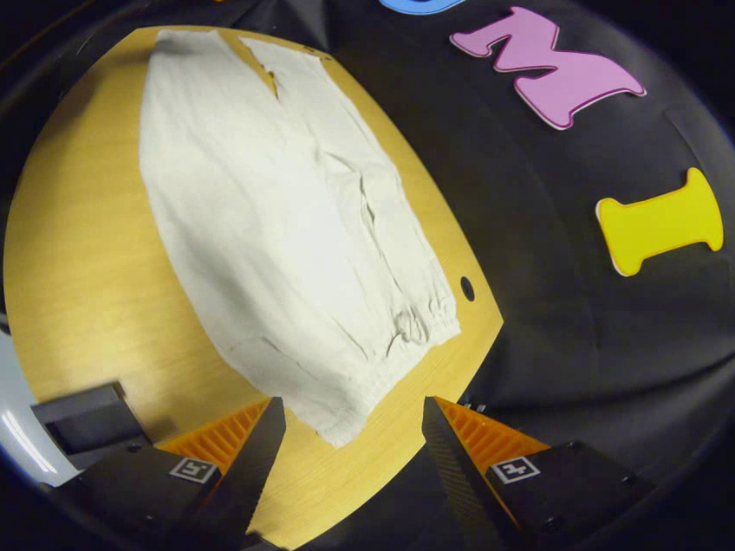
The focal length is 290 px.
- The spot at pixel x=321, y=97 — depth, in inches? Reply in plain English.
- Roughly 16.3 inches from the viewpoint.
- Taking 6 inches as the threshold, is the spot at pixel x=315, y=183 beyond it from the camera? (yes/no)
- Yes
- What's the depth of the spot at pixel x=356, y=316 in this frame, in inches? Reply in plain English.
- Approximately 10.6 inches.
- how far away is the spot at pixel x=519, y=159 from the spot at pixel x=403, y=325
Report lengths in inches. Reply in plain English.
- Somewhere around 17.1 inches.
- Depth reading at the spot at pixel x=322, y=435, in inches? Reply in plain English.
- Close to 7.5 inches.
